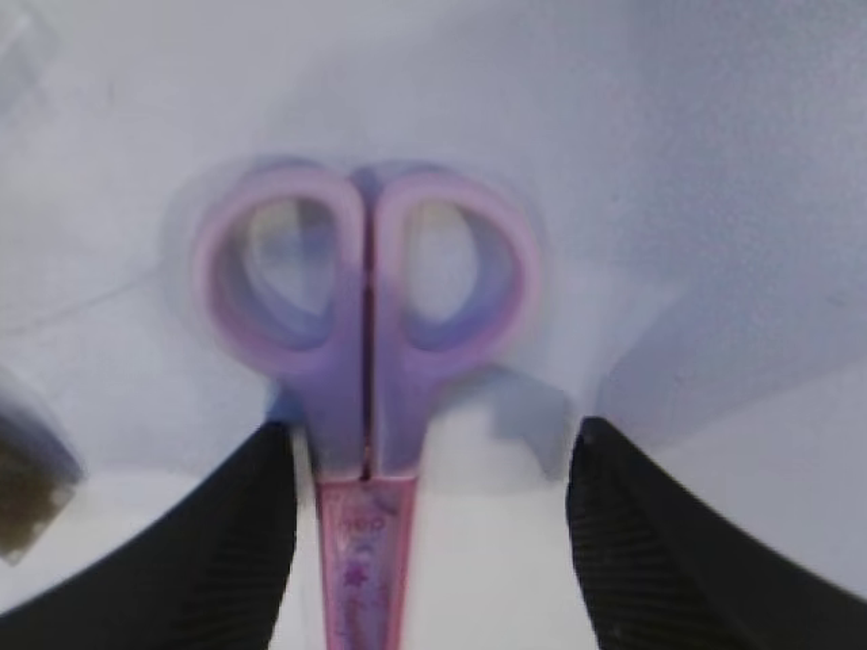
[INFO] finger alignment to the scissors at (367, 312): Left: 1 centimetre, up: 3 centimetres
